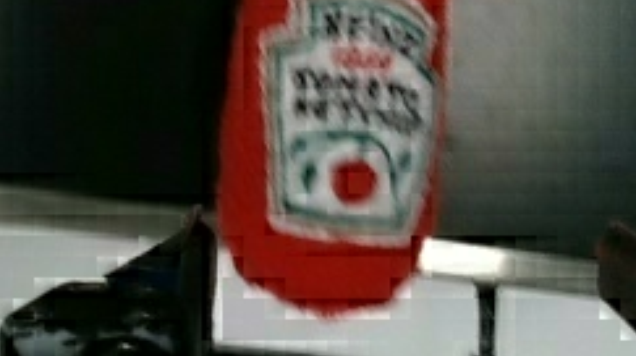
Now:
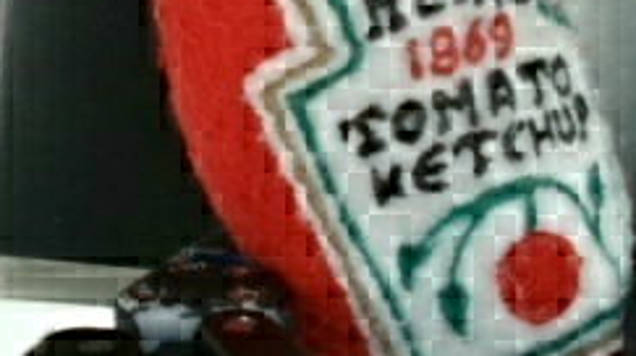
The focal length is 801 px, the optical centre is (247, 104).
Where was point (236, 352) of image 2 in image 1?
on the gripper
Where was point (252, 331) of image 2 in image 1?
on the gripper
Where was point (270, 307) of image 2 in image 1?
on the gripper
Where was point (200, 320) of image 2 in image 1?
on the gripper
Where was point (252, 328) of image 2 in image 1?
on the gripper
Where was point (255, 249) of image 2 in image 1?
moved
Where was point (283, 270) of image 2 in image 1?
moved
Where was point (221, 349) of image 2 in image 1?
on the gripper
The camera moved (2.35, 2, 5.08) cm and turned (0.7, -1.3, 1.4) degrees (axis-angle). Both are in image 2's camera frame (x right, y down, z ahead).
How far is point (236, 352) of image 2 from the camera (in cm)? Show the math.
Match in image 1: it moves with the camera, so can't triangulate
Estimated depth ≈ 10.2 cm
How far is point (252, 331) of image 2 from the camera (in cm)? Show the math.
Match in image 1: it moves with the camera, so can't triangulate
Estimated depth ≈ 10.7 cm
